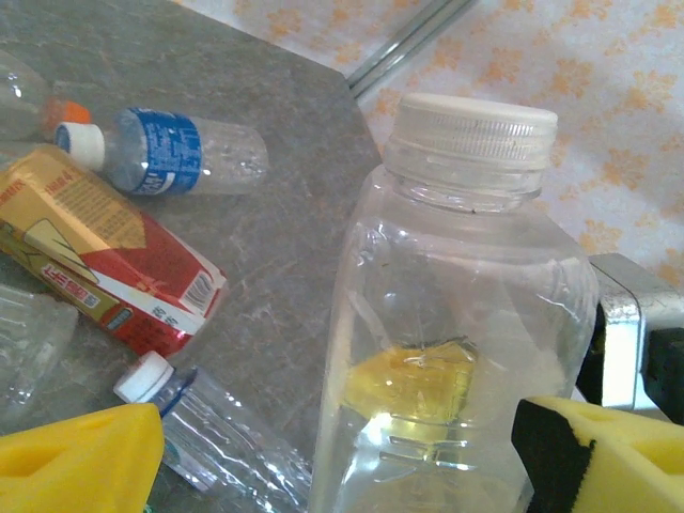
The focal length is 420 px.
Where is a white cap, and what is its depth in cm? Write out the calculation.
Position in the image: (151, 373)
Edges: (131, 367), (156, 392)
Size in the image = sqrt((156 - 131)^2 + (392 - 367)^2) = 35 px
Real size ≈ 2.1 cm
Distance = focal length * real size / size in the image = 420 * 2.1 / 35 = 25.2 cm
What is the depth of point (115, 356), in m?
0.28
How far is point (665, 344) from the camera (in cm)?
11.3
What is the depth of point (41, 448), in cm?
7.2
